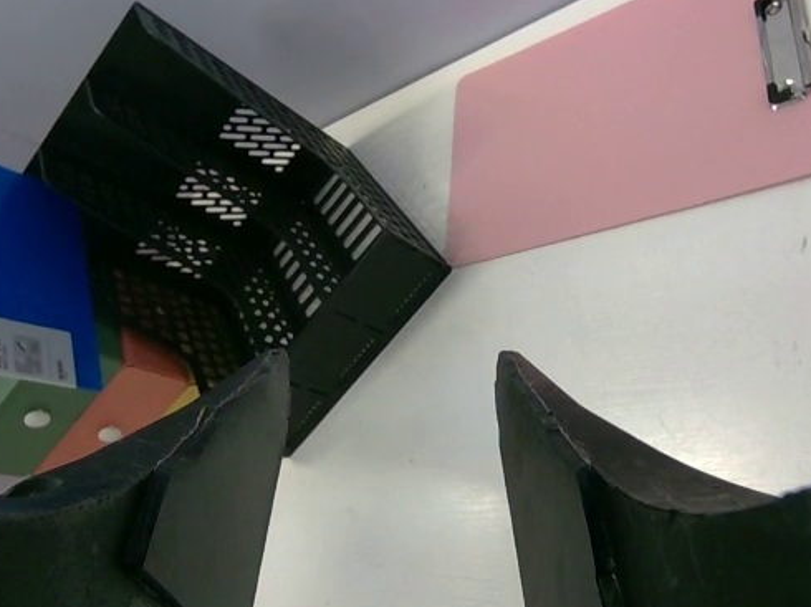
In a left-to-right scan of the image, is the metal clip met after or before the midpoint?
after
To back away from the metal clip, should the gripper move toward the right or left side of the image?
left
